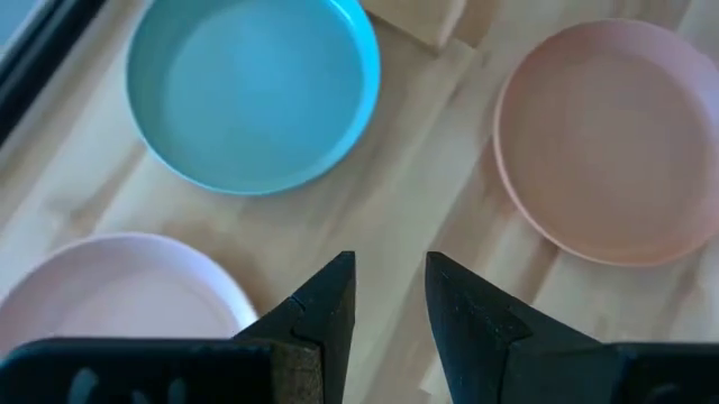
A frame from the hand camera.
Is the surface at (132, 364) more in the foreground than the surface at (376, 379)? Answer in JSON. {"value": true}
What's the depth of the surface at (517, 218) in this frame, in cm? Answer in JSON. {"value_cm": 27.9}
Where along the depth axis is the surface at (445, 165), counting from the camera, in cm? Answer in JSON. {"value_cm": 28.2}
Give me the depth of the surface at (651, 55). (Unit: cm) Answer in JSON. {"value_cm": 29.0}
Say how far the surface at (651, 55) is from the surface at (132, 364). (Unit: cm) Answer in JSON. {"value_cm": 38.6}
